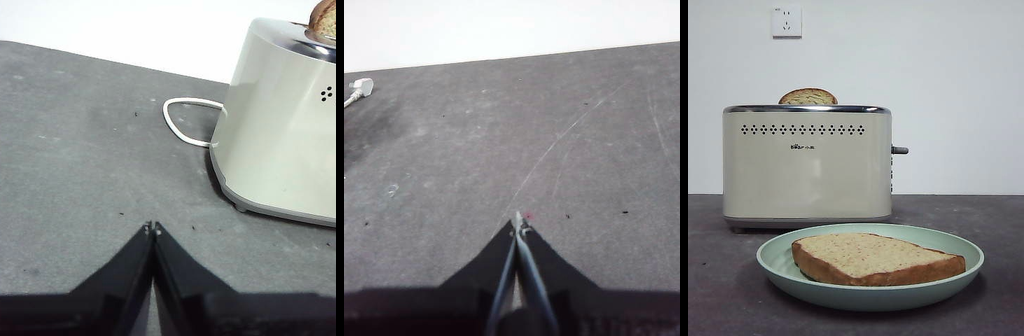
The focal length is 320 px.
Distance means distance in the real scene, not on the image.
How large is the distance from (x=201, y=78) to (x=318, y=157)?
1.736 ft

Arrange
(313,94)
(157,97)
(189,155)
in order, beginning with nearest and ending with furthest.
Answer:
(313,94) < (189,155) < (157,97)

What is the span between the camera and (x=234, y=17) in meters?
0.710

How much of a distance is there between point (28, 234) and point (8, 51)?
528 millimetres

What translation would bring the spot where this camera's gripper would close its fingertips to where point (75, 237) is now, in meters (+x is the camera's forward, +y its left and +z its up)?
(0.145, 0.075, -0.035)

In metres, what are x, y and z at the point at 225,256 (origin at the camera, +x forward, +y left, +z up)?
(0.298, -0.053, -0.082)

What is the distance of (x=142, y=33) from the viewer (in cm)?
71.7

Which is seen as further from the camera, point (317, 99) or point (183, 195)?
point (183, 195)

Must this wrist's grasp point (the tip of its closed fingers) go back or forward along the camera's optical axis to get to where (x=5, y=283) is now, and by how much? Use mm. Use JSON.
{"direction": "forward", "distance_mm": 96}

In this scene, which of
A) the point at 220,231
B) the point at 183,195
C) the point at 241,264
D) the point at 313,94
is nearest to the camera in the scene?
the point at 313,94

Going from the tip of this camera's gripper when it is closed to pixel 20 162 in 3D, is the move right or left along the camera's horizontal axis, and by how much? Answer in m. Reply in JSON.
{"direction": "left", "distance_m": 0.158}

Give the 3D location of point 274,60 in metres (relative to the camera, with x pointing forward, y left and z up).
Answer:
(0.282, -0.091, 0.093)

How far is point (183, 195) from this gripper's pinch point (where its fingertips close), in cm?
23.1

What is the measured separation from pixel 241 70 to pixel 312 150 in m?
0.116

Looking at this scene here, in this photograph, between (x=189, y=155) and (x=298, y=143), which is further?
(x=189, y=155)

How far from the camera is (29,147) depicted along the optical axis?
1.235ft

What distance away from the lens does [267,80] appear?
11.45 inches

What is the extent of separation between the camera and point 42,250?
258 millimetres

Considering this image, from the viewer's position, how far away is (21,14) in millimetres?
678

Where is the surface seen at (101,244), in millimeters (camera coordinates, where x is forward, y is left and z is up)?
(277, 59, -68)

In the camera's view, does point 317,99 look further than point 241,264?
No

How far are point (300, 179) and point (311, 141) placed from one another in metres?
0.042

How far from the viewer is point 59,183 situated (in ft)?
1.094

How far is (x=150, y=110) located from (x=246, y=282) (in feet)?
1.141

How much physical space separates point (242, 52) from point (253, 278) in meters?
0.236

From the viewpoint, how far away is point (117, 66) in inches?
28.11

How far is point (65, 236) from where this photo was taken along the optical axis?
0.276m
